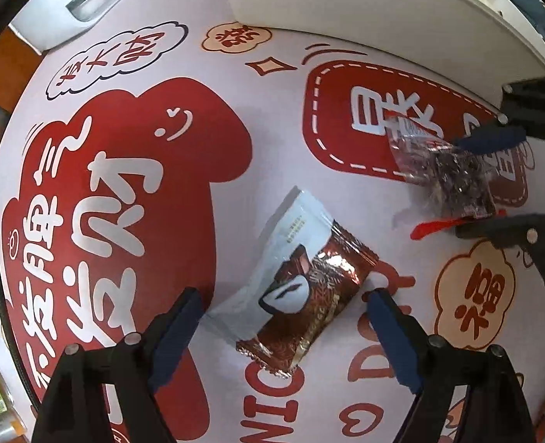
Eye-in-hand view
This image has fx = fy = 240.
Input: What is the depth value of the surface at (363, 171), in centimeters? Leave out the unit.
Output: 12.5
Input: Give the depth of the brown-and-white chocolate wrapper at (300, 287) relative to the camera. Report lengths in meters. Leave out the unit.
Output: 0.113
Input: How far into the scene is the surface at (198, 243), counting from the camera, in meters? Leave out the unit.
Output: 0.122
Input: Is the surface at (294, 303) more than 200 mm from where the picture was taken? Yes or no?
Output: no
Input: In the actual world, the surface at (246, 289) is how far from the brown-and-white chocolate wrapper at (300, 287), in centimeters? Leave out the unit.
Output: 2.7
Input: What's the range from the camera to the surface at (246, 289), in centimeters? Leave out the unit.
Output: 11.7
